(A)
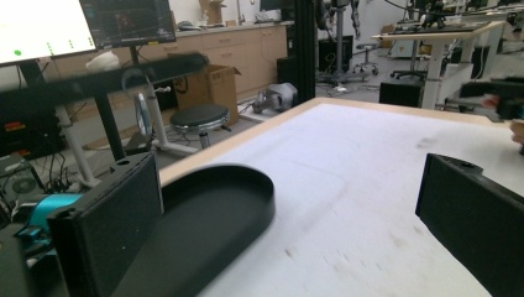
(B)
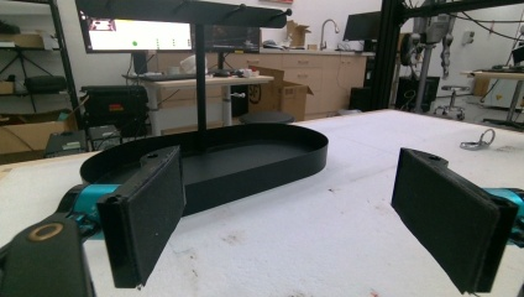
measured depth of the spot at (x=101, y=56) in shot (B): 252.3 centimetres
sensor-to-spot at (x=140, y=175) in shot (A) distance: 7.9 centimetres
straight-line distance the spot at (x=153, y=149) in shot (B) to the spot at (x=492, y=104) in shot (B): 510.3 centimetres
